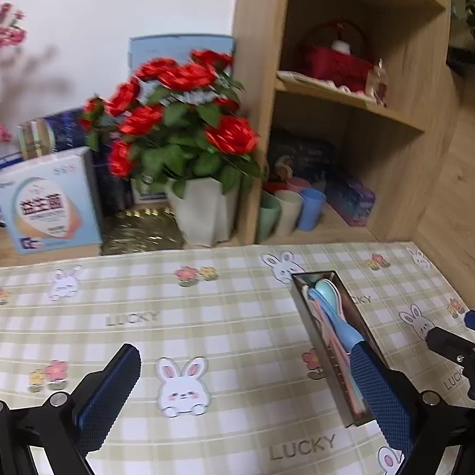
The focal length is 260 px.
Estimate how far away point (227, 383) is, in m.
0.34
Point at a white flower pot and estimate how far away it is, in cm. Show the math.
Pixel: (206, 212)
Opposite edges: (172, 209), (234, 214)
Span in the image = √((234 − 172)² + (214 − 209)²) = 62 px
Actual span ≈ 13.6 cm
Depth = focal length × actual span ÷ span in the image = 260 × 13.6 ÷ 62 = 57.0 cm
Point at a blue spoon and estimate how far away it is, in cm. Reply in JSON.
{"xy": [350, 336], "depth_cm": 38.5}
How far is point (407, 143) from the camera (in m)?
0.52
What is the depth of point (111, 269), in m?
0.48
